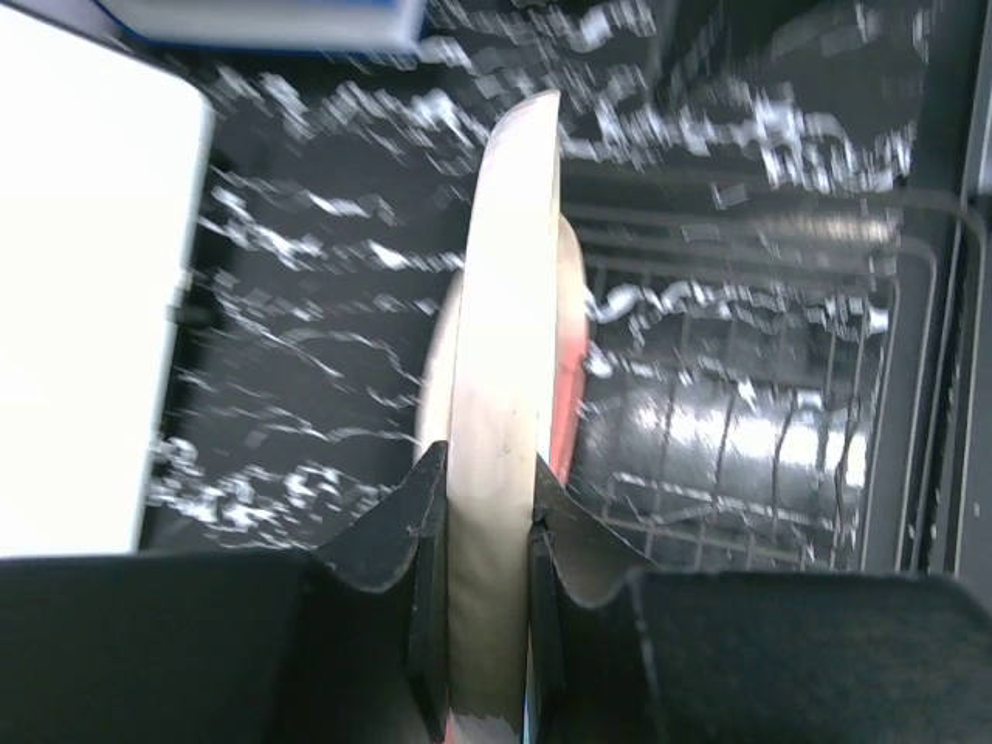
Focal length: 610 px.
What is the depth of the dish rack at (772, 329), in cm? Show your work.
Physical size ≈ 21.9 cm
Edge pixels: (588, 362), (931, 391)
Apparent size = √((931 - 588)² + (391 - 362)²) = 344 px
Distance from the camera = focal length × physical size / apparent size = 610 × 21.9 / 344 = 38.8 cm
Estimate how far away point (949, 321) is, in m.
0.386
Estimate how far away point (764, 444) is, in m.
0.398
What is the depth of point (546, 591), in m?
0.083
